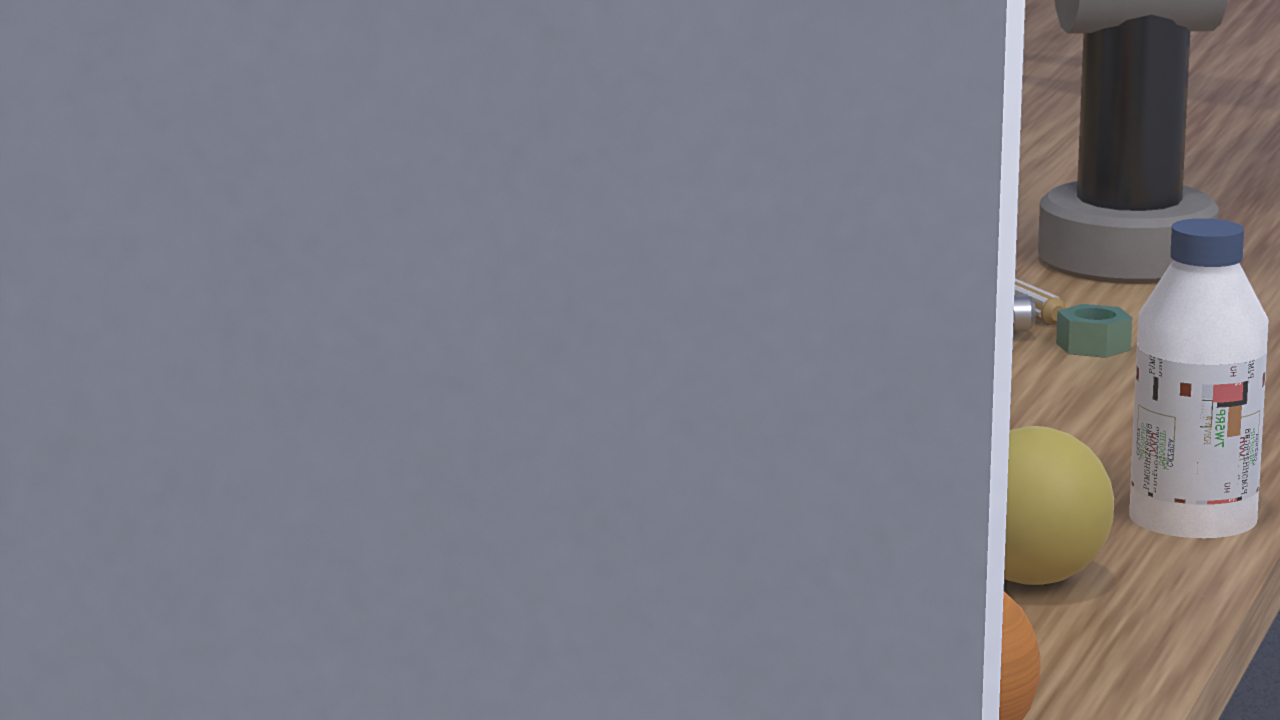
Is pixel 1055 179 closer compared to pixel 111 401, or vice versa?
pixel 111 401

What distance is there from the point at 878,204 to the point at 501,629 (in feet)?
0.57

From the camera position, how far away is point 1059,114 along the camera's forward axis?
237.3cm

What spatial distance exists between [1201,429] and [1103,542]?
0.09 m

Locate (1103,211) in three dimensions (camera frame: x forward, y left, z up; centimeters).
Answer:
(200.9, -24.0, 7.7)

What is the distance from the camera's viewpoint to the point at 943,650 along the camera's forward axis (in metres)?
1.07

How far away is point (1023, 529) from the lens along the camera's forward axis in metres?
1.54

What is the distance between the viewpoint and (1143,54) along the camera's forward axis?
1.99 m

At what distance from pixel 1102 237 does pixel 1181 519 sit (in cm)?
39.4

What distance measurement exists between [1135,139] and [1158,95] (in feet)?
0.08

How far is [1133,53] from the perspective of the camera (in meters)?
1.99

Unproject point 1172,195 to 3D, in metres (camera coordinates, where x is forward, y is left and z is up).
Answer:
(2.017, -0.277, 0.086)

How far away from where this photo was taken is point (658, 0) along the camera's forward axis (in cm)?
105.0

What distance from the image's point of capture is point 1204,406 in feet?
5.28

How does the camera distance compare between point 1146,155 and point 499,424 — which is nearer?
point 499,424

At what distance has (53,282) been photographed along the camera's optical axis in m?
1.14

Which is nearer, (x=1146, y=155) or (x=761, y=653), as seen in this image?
(x=761, y=653)
